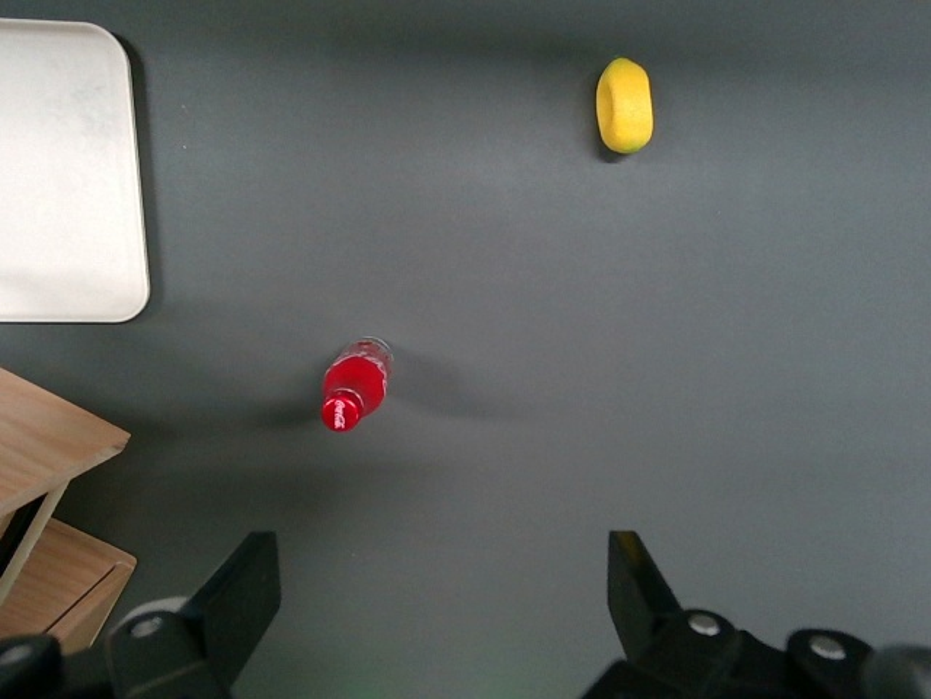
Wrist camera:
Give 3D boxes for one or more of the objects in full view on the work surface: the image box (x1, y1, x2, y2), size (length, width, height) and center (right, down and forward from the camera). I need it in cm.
- red bottle: [321, 338, 393, 431], [4.7, 3.9, 19.1], [-9.0, 1.9, 48.8] cm
- yellow object: [596, 58, 653, 154], [8.2, 4.5, 5.0], [14.7, -22.9, 53.0] cm

